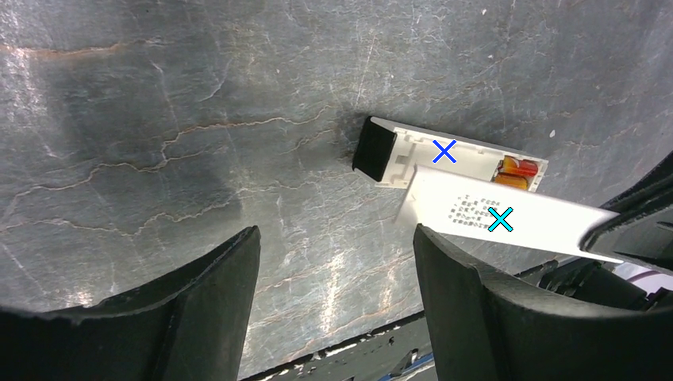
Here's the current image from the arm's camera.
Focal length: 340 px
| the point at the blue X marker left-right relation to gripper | right |
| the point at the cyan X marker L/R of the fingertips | right |
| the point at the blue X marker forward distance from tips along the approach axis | 0.044 m |
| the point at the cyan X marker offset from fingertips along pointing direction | 0.011 m |
